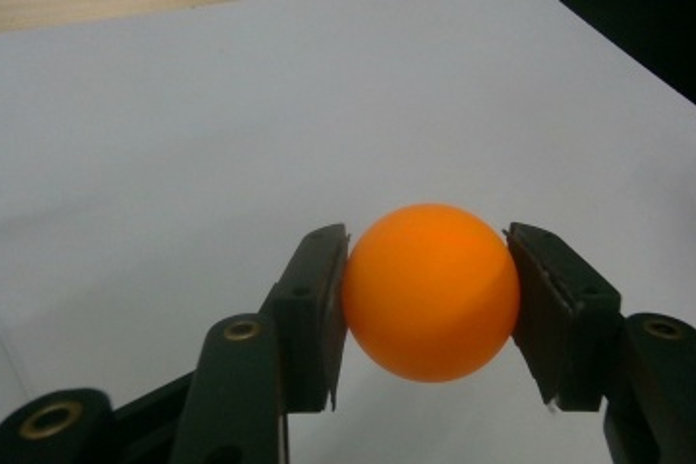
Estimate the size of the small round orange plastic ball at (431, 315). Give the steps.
True size ≈ 3.3 cm
Opposite edges: (431, 205), (431, 381)
Size in the image = 381 - 205 = 176 px
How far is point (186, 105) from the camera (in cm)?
23.9
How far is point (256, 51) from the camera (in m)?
0.283
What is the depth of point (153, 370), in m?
0.163
